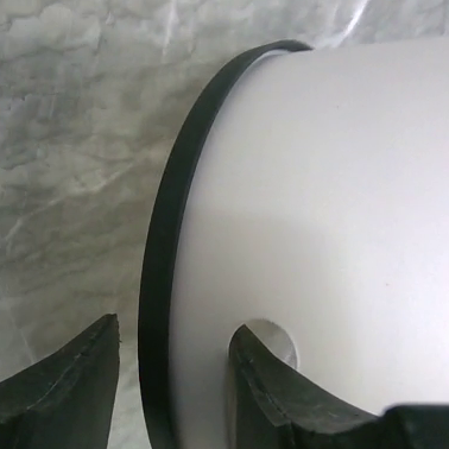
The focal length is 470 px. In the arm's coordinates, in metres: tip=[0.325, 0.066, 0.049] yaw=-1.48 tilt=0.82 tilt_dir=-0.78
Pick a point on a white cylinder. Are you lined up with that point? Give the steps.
White cylinder: pixel (371, 212)
Spot straight below the gripper: (105, 286)
Gap right in the picture ≈ 0.030 m
Gap up in the picture ≈ 0.041 m
Picture right, in the arm's axes = (cos(yaw), sin(yaw)) = (cos(-1.48), sin(-1.48)) = (0.091, -0.996)
Picture up, in the arm's axes = (-sin(yaw), cos(yaw)) = (0.996, 0.091)
Move = gap right * picture right + gap up * picture up = 0.030 * (0.091, -0.996) + 0.041 * (0.996, 0.091) = (0.044, -0.026) m
New position = tip + move = (0.325, 0.066) + (0.044, -0.026) = (0.369, 0.040) m
Distance to move = sqrt(0.044^2 + (-0.026)^2) = 0.051 m
Lined up (within 0.02 m)? 0.051 >= 0.02, so no
